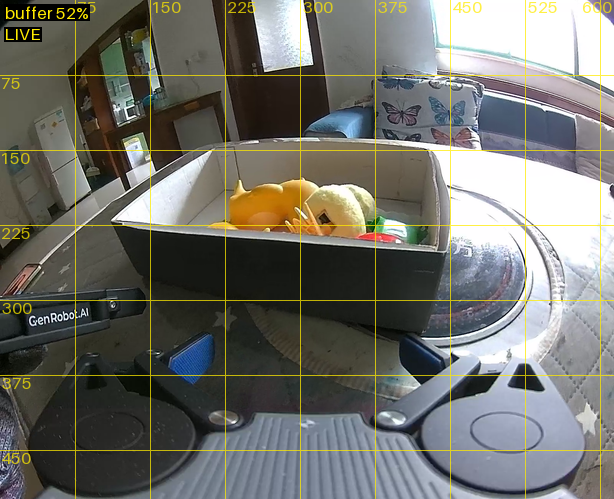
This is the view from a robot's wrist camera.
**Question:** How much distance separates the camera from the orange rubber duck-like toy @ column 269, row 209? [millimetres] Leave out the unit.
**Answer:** 256

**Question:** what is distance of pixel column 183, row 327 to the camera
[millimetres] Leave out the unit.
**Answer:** 204

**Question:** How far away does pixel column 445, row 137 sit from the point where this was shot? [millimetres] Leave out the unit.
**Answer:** 1288

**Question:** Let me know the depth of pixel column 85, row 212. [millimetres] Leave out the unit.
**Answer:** 2609

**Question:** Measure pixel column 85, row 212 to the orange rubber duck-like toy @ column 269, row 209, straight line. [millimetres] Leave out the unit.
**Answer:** 3584

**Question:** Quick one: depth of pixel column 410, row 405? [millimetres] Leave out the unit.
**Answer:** 61

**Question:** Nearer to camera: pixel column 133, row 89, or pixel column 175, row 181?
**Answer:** pixel column 175, row 181

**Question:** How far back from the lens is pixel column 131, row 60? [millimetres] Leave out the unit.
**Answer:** 2076

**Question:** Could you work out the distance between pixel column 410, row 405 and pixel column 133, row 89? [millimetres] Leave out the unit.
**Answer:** 3596

